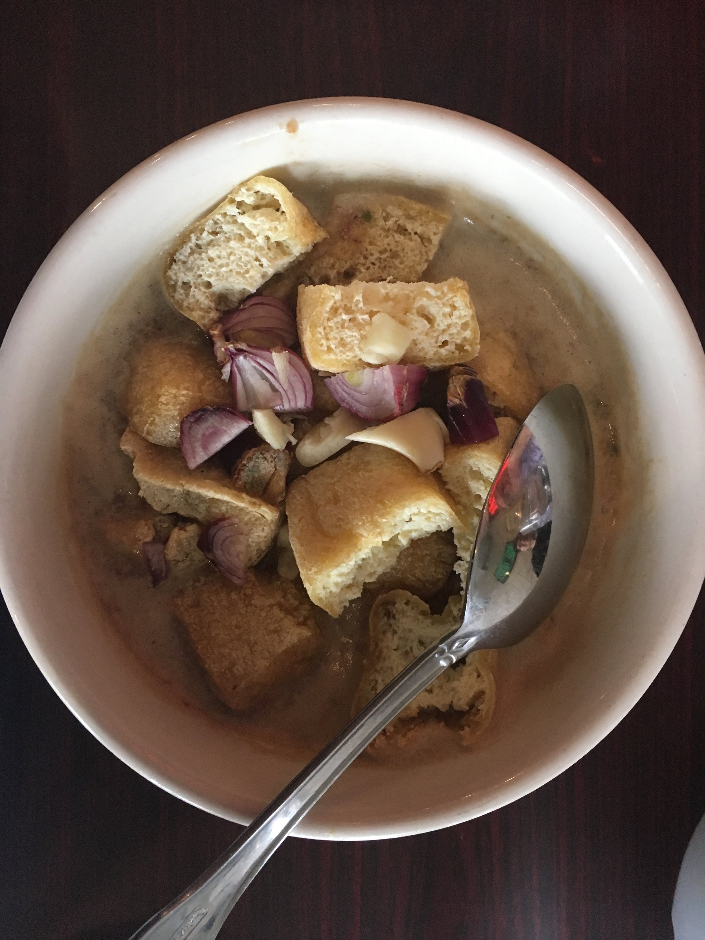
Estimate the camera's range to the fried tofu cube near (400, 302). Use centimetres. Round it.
22 cm.
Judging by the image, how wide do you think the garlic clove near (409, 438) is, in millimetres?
12 mm.
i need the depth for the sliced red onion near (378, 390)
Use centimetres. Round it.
22 cm.
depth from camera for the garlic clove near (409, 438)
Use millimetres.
216 mm.
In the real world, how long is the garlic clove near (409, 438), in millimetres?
23 mm.
